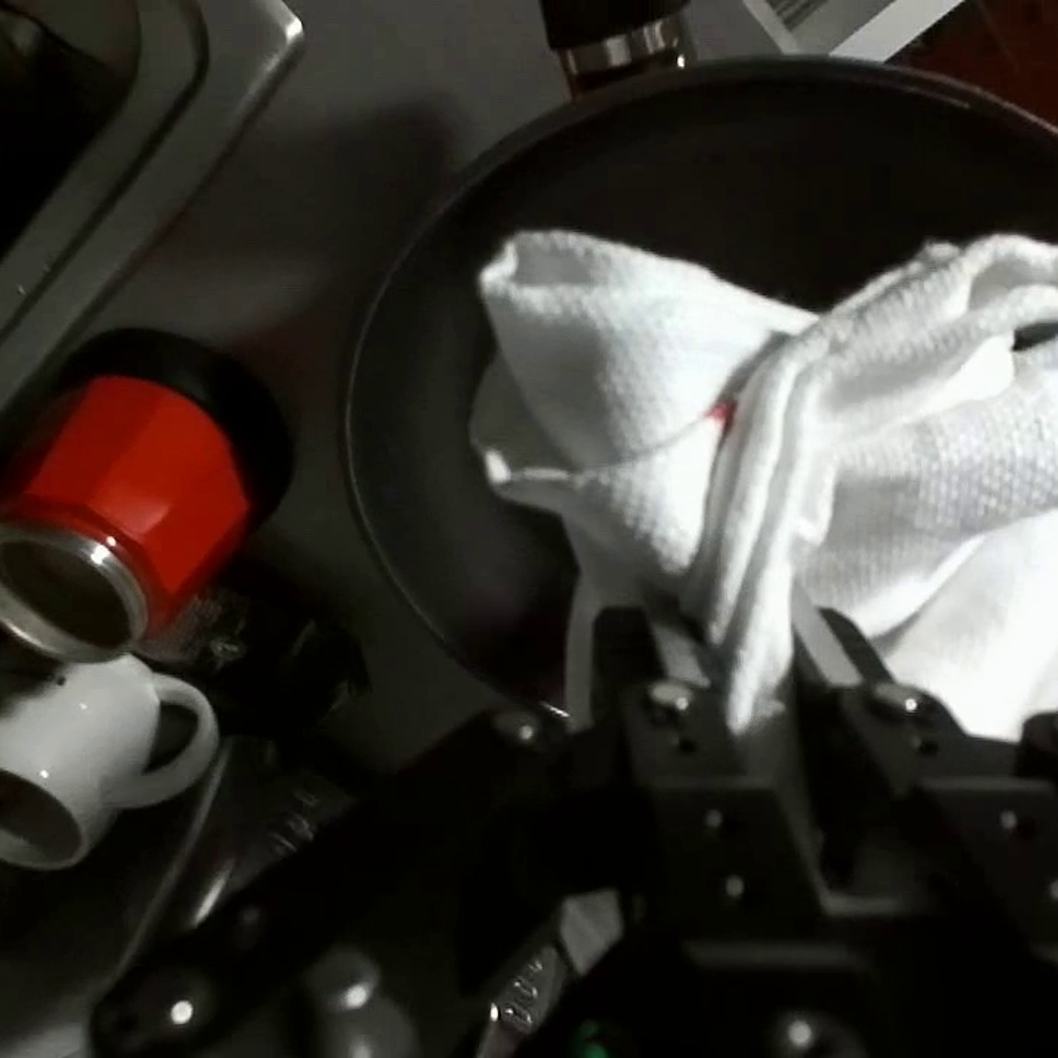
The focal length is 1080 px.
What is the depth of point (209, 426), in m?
0.46
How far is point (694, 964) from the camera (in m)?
0.08
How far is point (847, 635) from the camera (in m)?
0.15
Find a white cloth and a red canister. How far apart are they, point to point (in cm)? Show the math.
White cloth: at (766, 445), depth ~ 14.7 cm
Red canister: at (152, 460), depth ~ 44.0 cm
Offset across the image ~ 18.3 cm
Depth offset = 44.0 - 14.7 = 29.3 cm
Total distance = sqrt(offset across the image**2 + depth offset**2) = sqrt(18.3**2 + 29.3**2) = 34.5 cm
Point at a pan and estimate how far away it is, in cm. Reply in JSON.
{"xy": [779, 171], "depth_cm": 36.1}
